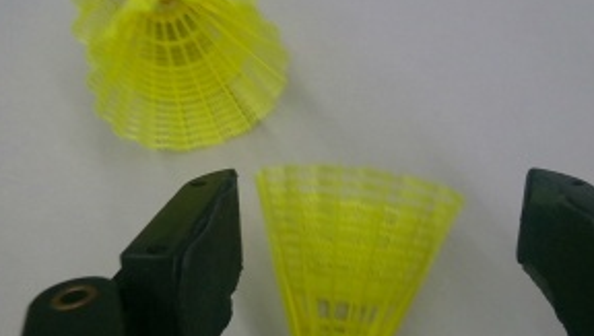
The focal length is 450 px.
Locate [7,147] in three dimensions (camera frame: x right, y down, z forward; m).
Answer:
(-0.108, -0.008, 0.179)

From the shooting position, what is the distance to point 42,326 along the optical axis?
61mm

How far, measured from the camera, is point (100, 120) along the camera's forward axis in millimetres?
185

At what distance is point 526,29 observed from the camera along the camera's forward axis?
21.3cm

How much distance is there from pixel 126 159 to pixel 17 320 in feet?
0.21

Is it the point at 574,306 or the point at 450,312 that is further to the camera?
the point at 450,312

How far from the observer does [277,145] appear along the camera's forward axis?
0.595ft

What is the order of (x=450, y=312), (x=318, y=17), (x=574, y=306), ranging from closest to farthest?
(x=574, y=306), (x=450, y=312), (x=318, y=17)

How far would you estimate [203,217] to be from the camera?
0.262 ft

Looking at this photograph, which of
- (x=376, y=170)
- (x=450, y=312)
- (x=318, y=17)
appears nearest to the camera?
(x=450, y=312)

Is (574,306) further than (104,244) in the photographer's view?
No

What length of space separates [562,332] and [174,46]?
18.3 centimetres

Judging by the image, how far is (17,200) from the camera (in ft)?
0.56

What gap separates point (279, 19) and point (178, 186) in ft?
0.30

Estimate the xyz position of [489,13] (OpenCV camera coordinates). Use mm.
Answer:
(97, -78, 217)

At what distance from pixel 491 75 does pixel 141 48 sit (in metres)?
0.15

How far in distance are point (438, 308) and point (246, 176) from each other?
85 millimetres

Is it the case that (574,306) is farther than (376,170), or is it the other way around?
(376,170)

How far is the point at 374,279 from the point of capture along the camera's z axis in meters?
0.13

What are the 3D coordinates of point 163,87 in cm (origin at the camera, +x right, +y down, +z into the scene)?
(-5.1, -3.1, 18.1)

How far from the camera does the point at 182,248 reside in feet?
0.23

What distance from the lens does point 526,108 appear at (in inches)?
7.55

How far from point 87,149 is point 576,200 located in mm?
166
